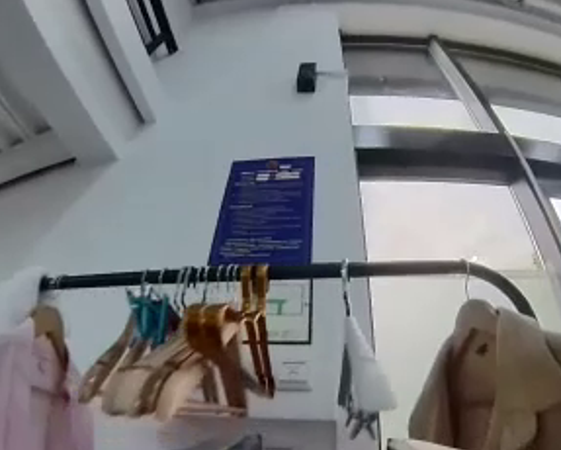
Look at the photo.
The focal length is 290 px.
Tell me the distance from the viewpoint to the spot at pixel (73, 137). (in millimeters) 1298 mm
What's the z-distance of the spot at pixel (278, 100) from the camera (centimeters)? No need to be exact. 139 cm
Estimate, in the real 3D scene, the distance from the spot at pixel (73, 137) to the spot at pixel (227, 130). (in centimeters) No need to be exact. 74 cm
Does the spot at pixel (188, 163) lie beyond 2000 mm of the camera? No
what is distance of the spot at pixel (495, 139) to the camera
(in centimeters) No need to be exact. 138 cm
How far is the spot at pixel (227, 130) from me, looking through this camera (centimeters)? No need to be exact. 130 cm
